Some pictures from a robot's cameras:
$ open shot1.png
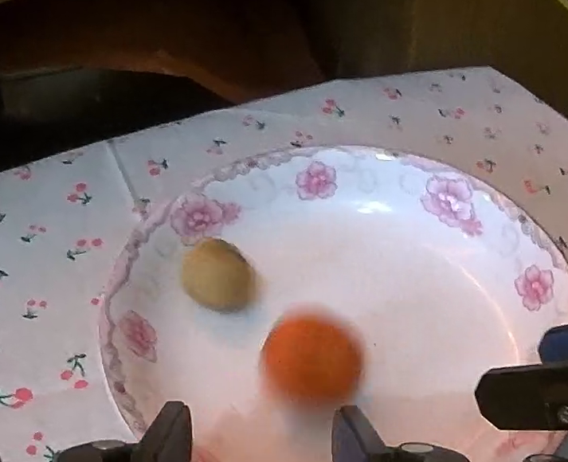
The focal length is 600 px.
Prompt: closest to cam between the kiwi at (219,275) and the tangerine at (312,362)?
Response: It looks like the tangerine is nearer.

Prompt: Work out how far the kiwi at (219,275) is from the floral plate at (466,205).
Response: Looks like 115 mm.

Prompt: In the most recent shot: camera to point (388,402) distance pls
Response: It's roughly 212 mm from the lens.

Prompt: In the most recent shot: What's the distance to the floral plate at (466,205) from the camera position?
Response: I'd estimate 261 mm.

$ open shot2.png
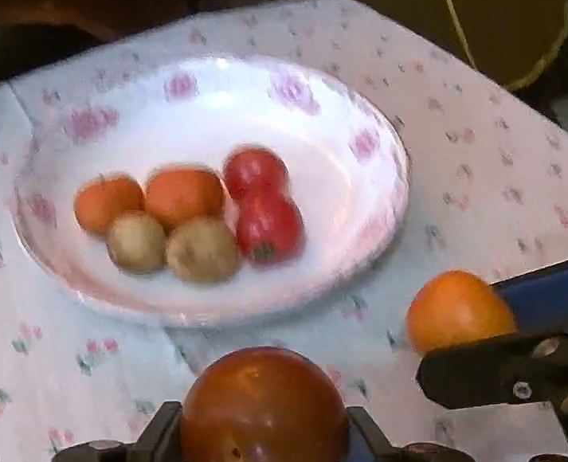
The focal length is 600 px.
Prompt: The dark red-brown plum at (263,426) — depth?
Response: The camera is 126 mm from the dark red-brown plum at (263,426).

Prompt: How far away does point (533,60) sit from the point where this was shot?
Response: It's roughly 683 mm from the lens.

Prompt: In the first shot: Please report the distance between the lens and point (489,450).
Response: 186 mm or so.

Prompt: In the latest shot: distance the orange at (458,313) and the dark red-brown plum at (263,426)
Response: It comes to 72 mm.

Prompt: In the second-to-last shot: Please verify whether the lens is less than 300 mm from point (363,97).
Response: No

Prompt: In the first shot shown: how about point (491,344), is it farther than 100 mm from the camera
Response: Yes

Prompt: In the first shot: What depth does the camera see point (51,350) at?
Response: Somewhere near 235 mm.

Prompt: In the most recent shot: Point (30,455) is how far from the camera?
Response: Estimated at 197 mm.

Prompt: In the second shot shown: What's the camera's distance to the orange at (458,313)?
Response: It's 167 mm away.

